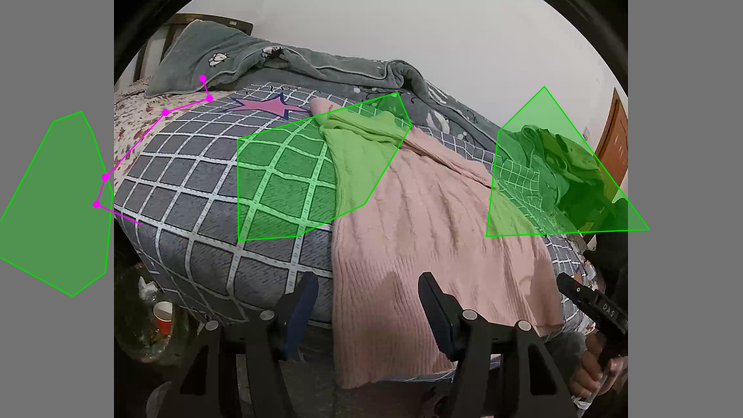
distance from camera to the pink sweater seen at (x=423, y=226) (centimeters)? 17.4 cm.
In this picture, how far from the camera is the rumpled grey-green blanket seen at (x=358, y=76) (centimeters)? 50.9 cm.
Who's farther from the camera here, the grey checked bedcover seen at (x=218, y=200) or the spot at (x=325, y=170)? The spot at (x=325, y=170).
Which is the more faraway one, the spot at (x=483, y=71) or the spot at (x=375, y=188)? The spot at (x=483, y=71).
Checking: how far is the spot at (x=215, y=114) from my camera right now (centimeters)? 20.6 cm.
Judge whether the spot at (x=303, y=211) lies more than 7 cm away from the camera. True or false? True.
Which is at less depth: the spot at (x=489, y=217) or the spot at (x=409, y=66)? The spot at (x=489, y=217).
